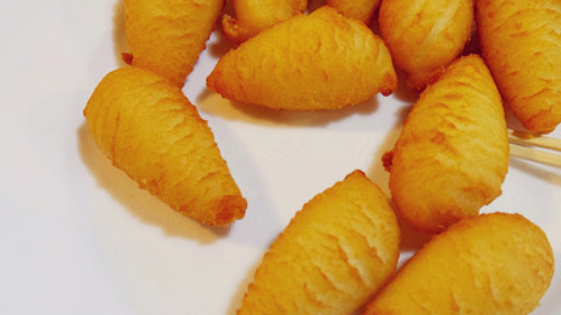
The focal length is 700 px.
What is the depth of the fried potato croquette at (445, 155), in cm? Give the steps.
Opposite edges: (452, 62), (452, 224)
Actual span ≈ 5.0 cm
Span in the image = 224 − 62 = 162 px
Distance from the camera = focal length × actual span ÷ span in the image = 700 × 5.0 ÷ 162 = 21.6 cm
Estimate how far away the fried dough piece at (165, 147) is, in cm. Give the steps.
Opposite edges: (102, 77), (233, 224)
Actual span ≈ 6.3 cm
Span in the image = √((233 − 102)² + (224 − 77)²) = 197 px
Distance from the camera = focal length × actual span ÷ span in the image = 700 × 6.3 ÷ 197 = 22.4 cm
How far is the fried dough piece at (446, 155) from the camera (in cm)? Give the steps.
Opposite edges: (447, 66), (447, 228)
Actual span ≈ 5.0 cm
Span in the image = 228 − 66 = 162 px
Distance from the camera = focal length × actual span ÷ span in the image = 700 × 5.0 ÷ 162 = 21.6 cm
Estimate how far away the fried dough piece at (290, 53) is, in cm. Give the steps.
Opposite edges: (221, 97), (382, 41)
Actual span ≈ 5.7 cm
Span in the image = √((382 − 221)² + (97 − 41)²) = 170 px
Distance from the camera = focal length × actual span ÷ span in the image = 700 × 5.7 ÷ 170 = 23.5 cm
